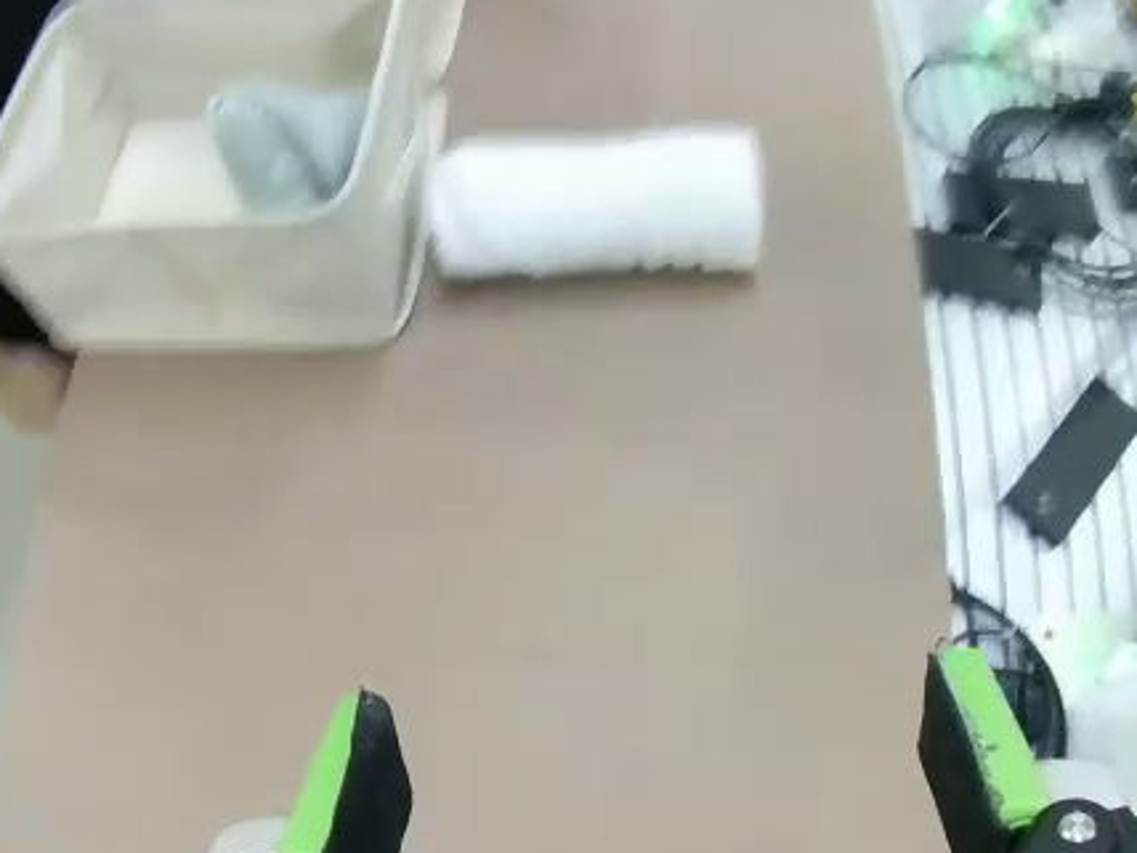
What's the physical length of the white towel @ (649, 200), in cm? Maybe 20.4 cm.
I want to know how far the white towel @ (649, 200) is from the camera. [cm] The white towel @ (649, 200) sits about 57.8 cm away.
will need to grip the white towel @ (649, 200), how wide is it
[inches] Around 3.4 in, I'd say.
